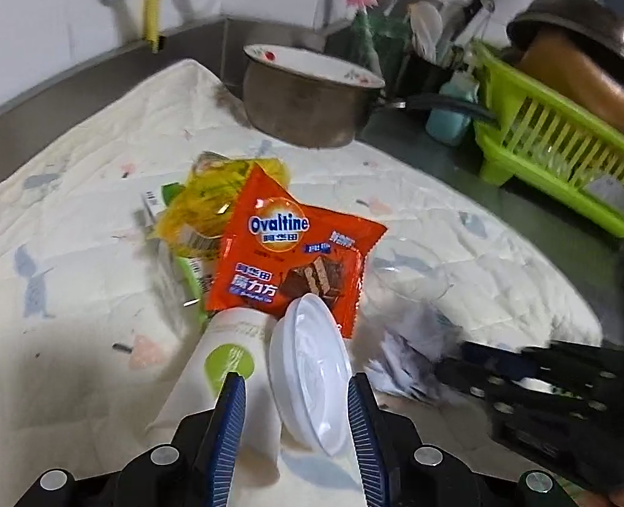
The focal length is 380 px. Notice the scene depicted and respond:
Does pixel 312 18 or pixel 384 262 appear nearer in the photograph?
pixel 384 262

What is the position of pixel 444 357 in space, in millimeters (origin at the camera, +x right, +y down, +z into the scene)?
(87, 67, 229)

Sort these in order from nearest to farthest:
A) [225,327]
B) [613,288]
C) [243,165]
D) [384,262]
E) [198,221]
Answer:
[225,327] → [198,221] → [243,165] → [384,262] → [613,288]

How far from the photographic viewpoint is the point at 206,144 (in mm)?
424

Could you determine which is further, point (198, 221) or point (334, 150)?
point (334, 150)

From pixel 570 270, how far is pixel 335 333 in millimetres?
393

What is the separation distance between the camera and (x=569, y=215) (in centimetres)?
53.6

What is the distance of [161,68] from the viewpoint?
0.418 meters

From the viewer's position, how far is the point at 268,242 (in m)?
0.210

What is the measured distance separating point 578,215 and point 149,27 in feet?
2.359

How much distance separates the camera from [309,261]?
0.734 ft

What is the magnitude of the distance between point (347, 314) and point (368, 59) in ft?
1.569

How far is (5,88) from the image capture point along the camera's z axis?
0.228 metres

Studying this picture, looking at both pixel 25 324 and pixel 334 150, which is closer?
pixel 25 324

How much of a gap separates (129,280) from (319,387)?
6.81 inches

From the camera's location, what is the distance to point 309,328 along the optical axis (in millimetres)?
198

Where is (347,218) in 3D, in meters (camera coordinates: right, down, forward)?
(0.023, -0.022, 0.240)

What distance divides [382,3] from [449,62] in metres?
0.216

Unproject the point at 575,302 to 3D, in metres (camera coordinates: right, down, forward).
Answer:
(0.311, 0.049, 0.364)

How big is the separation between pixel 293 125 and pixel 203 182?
0.245 meters

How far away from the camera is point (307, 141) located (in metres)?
0.452

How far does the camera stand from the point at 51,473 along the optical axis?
0.190 ft

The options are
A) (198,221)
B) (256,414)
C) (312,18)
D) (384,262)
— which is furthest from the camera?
(312,18)
